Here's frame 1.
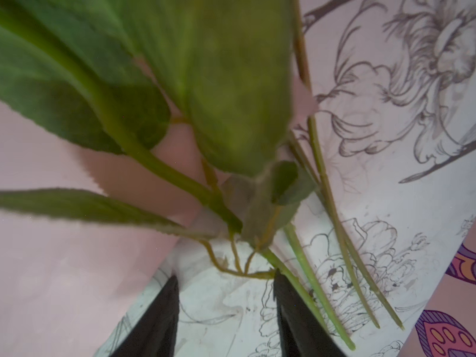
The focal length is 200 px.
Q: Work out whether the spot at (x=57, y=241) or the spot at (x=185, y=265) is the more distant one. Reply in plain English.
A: The spot at (x=185, y=265) is more distant.
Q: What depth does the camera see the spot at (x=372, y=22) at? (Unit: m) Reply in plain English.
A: I'd estimate 0.08 m.
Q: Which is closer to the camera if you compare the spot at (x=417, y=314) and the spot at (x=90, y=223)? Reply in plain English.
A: the spot at (x=90, y=223)
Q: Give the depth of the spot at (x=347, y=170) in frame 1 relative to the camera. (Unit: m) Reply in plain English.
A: 0.10 m.
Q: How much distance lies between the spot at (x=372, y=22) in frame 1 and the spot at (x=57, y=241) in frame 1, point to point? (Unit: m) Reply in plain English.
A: It's about 0.14 m.
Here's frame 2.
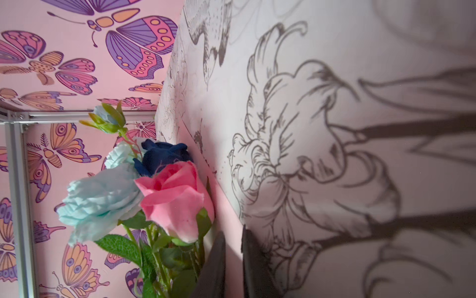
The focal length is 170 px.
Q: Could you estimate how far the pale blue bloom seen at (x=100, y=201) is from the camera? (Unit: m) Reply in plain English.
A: Approximately 0.12 m.
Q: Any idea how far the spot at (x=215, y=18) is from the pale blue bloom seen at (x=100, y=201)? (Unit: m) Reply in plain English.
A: Best guess: 0.15 m.
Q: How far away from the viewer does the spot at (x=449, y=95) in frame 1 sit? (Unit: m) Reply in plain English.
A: 0.11 m.
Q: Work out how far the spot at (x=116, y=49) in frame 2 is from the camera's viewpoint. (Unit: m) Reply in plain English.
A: Maybe 0.29 m.
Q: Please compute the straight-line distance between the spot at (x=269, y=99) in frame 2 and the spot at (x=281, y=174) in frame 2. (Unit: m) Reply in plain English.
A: Looks like 0.03 m.
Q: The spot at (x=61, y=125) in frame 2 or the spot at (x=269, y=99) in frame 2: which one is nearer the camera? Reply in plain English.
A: I'd say the spot at (x=269, y=99) in frame 2.
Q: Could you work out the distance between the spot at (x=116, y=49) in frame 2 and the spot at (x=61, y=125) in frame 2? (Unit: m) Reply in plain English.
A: It's about 0.48 m.
